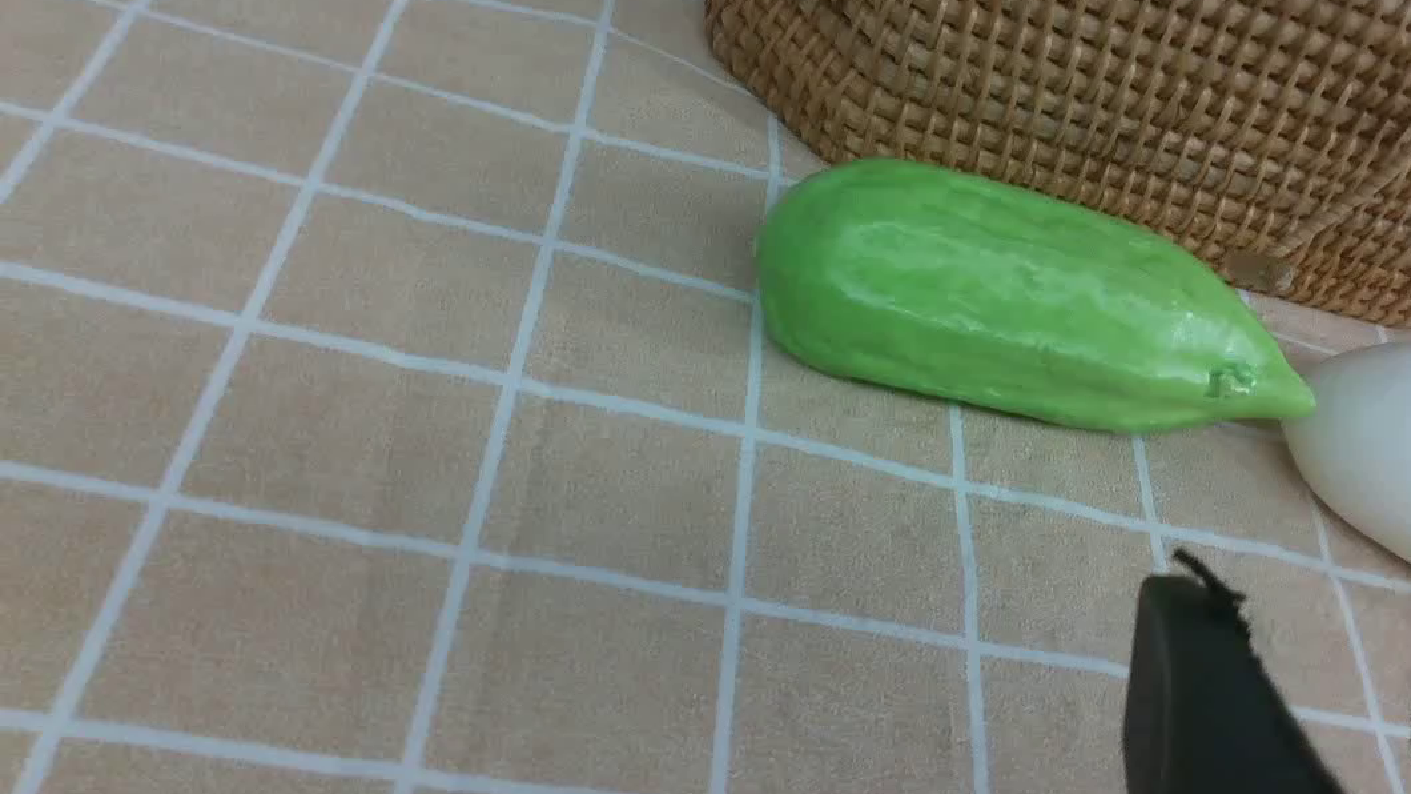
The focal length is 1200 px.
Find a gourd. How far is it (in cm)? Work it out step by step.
Location: (961, 291)
Endpoints: (759, 243), (1283, 357)
Span in pixels = sqrt((1283 - 759)**2 + (357 - 243)**2) = 536 px
True span ~ 11.8 cm
Distance = focal length * true span / span in pixels = 1200 * 11.8 / 536 = 26.4 cm
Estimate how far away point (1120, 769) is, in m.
0.232
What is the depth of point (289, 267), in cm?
23.1
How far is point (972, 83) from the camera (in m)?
0.284
